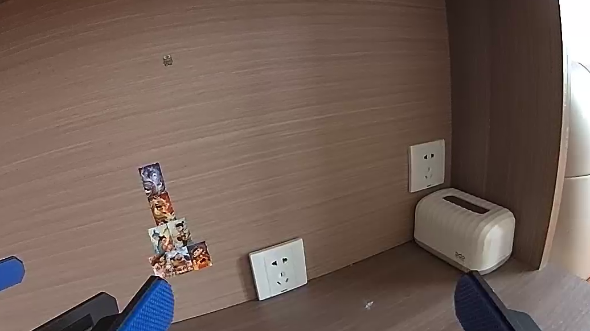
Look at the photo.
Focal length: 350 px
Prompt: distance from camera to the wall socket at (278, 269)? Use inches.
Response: Around 20.3 inches

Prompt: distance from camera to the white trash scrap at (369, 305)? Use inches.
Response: Around 19.0 inches

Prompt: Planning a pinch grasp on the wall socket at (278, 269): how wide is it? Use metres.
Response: Around 0.088 metres

